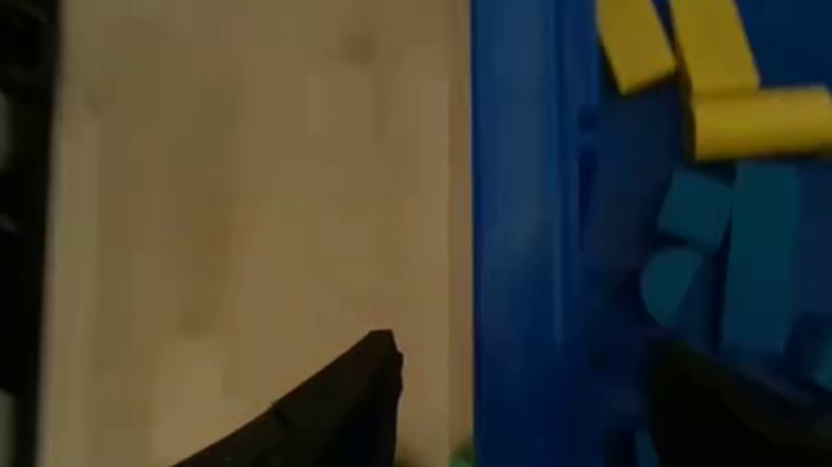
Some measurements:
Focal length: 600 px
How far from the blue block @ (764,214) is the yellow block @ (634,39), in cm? 10.4 cm
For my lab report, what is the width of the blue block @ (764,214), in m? 0.028 m
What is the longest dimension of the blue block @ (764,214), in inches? 3.5 in
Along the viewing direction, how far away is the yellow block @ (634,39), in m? 0.291 m
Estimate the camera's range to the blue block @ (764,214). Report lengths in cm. 27.7 cm
